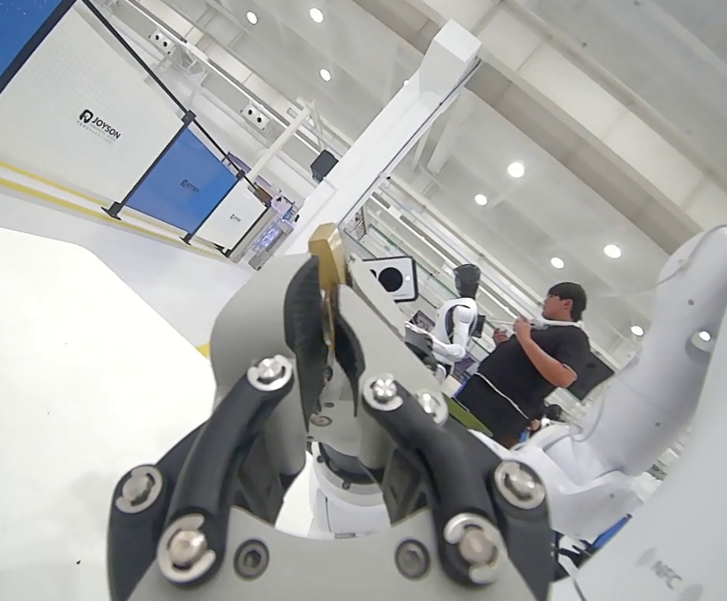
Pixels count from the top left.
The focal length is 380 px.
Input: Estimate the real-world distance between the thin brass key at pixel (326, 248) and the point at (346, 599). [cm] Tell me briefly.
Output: roughly 10.3 cm
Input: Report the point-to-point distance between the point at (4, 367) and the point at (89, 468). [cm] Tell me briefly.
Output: 12.6 cm or so.
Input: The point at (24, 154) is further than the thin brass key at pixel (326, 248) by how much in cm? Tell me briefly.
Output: By about 202.0 cm.
